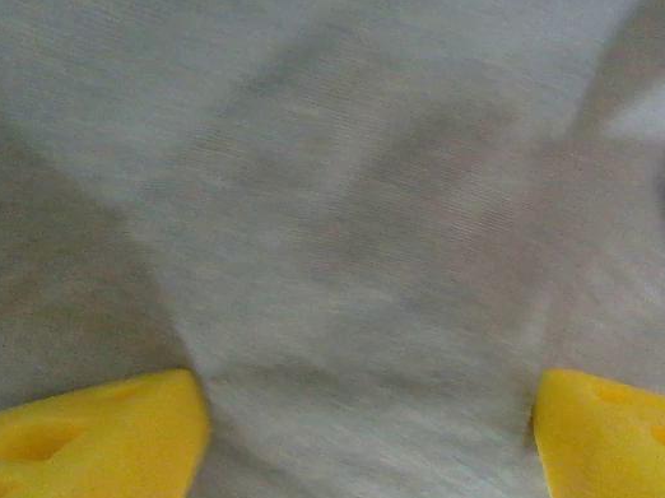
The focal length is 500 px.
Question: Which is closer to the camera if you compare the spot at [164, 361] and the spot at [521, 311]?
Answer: The spot at [164, 361]

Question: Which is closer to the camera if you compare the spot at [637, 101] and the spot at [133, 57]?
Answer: The spot at [133, 57]

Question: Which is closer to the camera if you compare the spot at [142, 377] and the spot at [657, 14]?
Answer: The spot at [142, 377]

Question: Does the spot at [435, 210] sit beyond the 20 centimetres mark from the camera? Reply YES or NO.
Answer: NO

